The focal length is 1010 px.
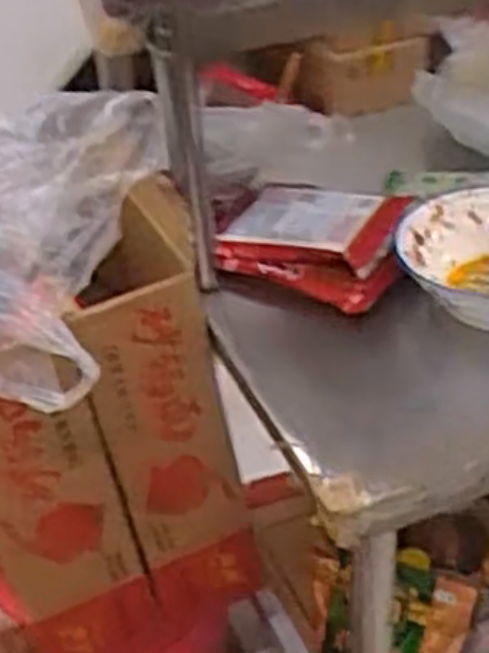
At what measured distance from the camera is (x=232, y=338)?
3.582 feet

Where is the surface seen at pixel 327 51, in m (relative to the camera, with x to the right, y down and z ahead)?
(0.159, -0.522, 1.939)

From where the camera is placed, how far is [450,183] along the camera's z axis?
3.921 ft

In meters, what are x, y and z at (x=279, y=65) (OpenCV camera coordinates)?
(0.072, -0.516, 2.031)

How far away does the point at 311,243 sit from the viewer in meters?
1.080

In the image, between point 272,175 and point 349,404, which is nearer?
point 349,404

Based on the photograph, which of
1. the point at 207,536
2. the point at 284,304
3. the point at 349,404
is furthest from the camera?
the point at 207,536

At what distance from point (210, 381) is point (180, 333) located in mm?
87

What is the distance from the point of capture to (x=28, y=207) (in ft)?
3.298

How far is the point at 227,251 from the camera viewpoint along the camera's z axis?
1116 millimetres

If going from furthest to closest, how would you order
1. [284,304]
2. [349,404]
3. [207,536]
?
[207,536] → [284,304] → [349,404]

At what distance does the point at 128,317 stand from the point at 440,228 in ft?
1.135

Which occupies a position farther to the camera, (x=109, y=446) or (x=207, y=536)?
(x=207, y=536)

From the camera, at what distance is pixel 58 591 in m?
1.145

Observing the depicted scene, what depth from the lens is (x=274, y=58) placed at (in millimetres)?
2010

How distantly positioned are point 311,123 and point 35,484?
1.649 feet

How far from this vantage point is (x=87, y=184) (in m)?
1.037

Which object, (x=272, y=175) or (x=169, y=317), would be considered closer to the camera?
(x=169, y=317)

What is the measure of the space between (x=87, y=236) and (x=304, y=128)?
0.304 metres

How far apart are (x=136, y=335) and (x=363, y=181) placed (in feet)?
1.169

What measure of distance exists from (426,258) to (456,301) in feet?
0.343

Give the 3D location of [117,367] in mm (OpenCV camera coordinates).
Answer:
(-127, 41, 1032)

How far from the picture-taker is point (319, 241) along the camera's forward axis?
1.080 meters
